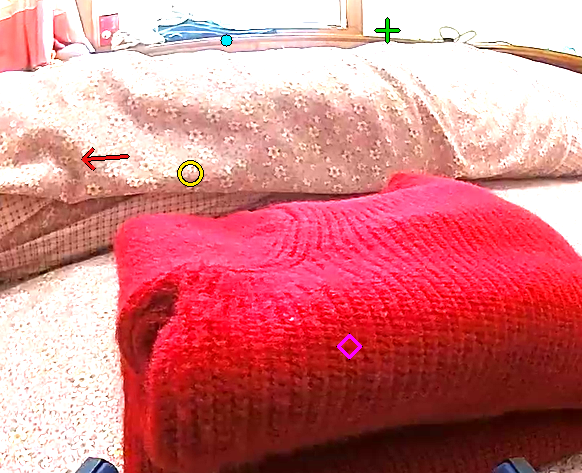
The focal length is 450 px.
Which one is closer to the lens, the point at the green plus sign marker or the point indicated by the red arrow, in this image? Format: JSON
{"value": "point indicated by the red arrow"}
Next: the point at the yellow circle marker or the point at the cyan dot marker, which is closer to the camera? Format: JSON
{"value": "point at the yellow circle marker"}
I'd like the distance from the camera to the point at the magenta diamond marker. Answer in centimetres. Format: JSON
{"value_cm": 10.9}
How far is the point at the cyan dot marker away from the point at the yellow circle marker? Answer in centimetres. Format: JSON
{"value_cm": 188.8}
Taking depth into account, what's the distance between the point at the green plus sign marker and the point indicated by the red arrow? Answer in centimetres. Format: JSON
{"value_cm": 258.8}
